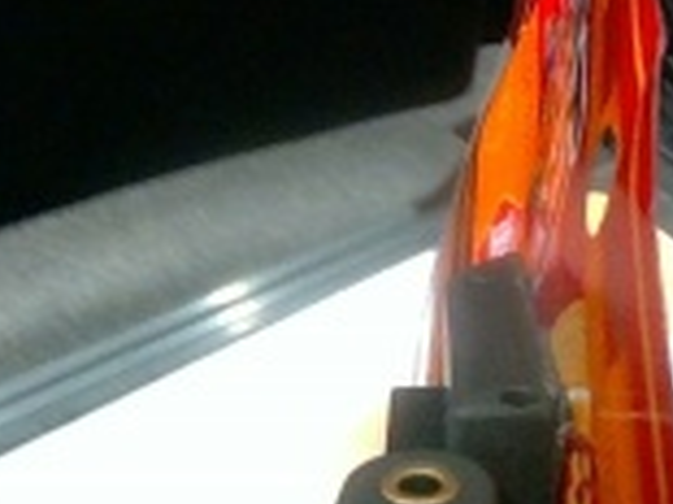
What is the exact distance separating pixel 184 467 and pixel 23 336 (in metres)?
0.997

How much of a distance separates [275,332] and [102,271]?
3.272 feet

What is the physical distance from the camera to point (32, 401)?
125.6cm

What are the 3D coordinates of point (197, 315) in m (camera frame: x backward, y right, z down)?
(-1.344, -0.189, 0.090)

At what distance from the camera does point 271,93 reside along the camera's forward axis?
1401 mm

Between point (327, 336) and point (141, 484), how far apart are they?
4.19 inches

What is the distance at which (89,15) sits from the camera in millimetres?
1215

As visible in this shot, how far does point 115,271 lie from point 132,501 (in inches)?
40.82

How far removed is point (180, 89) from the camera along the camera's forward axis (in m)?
1.332

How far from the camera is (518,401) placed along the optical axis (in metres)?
0.080

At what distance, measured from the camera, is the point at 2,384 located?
4.182ft

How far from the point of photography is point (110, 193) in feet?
4.595

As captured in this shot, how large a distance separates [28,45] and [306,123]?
419 millimetres

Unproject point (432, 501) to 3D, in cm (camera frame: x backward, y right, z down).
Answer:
(-7.0, 0.7, 1.9)

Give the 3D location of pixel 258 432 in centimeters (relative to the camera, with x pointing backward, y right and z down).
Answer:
(-40.5, -3.2, 7.7)

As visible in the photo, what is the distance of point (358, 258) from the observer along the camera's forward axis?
54.93 inches

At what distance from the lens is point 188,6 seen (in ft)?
4.147
